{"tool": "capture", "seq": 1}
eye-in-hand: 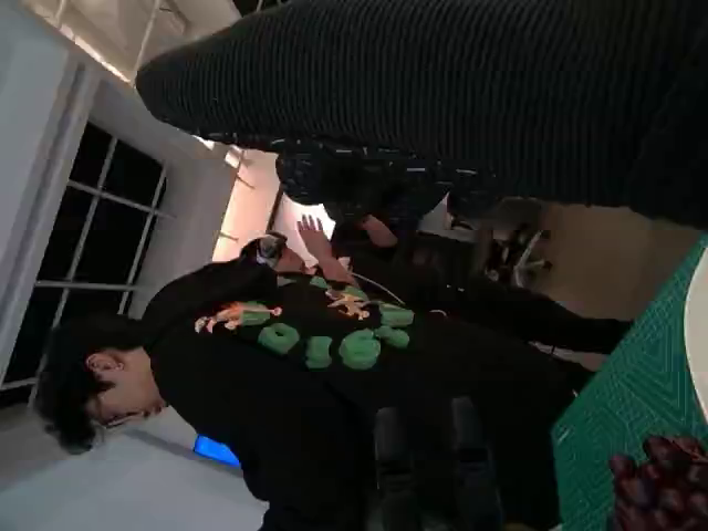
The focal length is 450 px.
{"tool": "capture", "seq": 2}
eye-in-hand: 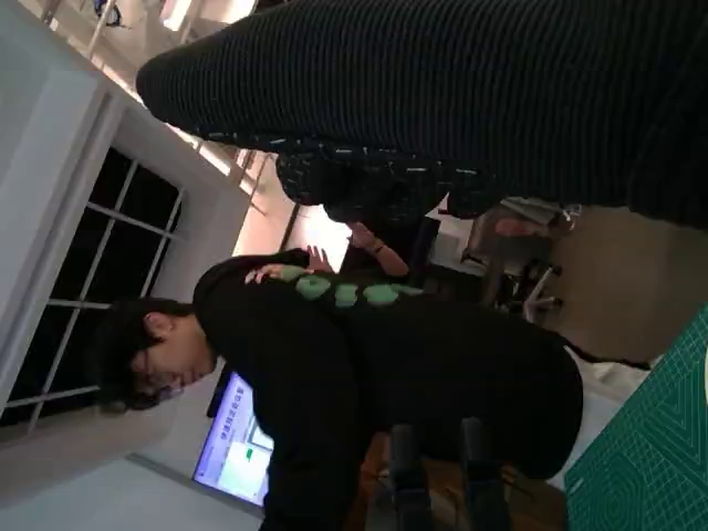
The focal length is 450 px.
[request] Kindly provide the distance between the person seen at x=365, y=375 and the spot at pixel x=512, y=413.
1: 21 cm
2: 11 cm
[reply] 1
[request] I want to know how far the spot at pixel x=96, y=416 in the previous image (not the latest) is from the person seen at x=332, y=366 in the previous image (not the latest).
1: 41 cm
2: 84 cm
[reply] 1
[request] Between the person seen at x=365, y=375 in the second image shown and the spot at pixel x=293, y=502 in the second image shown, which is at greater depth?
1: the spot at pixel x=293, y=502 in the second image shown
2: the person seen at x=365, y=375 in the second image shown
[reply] 2
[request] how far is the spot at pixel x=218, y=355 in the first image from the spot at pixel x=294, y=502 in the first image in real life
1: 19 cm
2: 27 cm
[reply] 1
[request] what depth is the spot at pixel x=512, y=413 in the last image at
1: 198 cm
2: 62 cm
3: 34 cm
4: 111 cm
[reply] 2
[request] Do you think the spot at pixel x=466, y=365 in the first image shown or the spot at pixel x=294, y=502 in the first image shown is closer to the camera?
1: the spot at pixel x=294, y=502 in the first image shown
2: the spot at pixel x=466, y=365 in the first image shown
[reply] 1
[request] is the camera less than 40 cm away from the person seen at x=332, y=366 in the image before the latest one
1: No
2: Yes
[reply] 1
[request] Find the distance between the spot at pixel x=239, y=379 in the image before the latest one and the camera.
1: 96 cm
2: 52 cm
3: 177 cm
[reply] 2
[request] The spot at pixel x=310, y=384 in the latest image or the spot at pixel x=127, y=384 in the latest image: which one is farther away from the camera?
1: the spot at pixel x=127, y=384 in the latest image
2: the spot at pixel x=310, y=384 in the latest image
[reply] 1
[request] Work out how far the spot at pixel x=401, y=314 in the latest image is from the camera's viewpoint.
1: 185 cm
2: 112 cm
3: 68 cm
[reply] 3
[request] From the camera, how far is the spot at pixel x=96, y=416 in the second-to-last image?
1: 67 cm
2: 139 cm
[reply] 1
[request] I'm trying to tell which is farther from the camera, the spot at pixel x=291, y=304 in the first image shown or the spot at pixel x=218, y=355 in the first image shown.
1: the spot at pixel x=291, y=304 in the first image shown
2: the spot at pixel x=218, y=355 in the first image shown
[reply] 1
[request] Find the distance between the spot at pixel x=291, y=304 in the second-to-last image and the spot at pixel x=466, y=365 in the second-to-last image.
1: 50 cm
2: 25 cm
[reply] 2
